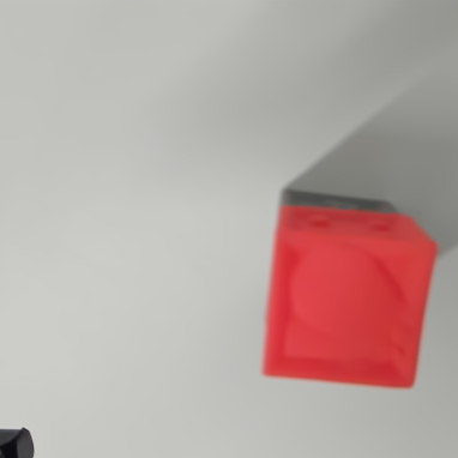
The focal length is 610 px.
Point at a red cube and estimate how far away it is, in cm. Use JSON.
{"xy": [354, 261], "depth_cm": 20.2}
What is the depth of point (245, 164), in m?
0.298
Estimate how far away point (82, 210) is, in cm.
30.5
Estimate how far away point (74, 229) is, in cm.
30.8
